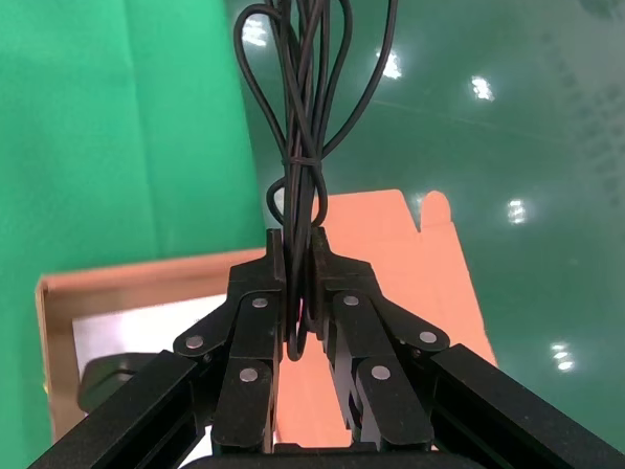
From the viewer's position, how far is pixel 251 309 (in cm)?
11.2

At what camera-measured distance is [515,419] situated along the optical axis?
3.26 inches

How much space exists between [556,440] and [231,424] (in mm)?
54

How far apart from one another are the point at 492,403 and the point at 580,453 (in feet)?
0.05

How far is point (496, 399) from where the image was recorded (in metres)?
0.09

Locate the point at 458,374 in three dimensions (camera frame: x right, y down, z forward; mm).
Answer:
(29, 28, 93)

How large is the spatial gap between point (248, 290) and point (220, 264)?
30.1cm

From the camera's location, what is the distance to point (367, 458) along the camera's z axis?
0.07m

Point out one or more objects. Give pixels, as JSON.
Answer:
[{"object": "cord", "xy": [306, 109]}, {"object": "mouse", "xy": [109, 375]}, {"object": "box", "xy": [386, 245]}]

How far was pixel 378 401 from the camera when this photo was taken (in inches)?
3.28

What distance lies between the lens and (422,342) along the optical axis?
103 mm

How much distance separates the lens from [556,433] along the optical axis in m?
0.08

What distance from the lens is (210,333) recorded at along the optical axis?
0.338 ft

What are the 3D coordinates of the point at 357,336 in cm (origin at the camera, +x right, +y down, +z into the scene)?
(1.0, 2.3, 10.2)
